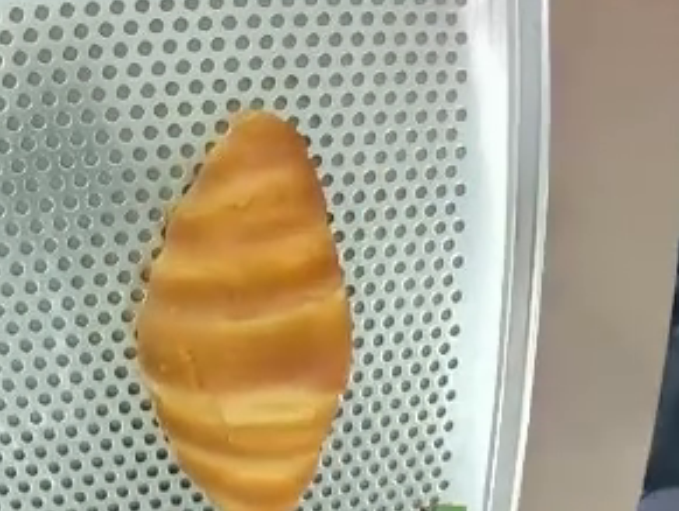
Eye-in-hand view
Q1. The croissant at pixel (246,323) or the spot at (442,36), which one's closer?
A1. the croissant at pixel (246,323)

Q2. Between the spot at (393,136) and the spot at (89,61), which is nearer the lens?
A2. the spot at (89,61)

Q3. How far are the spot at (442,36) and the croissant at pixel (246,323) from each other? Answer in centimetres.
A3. 12.9 cm

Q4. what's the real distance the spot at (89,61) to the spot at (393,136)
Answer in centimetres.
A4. 11.0 cm

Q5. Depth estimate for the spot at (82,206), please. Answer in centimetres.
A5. 27.0 cm

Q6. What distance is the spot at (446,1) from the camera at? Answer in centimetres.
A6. 29.6 cm

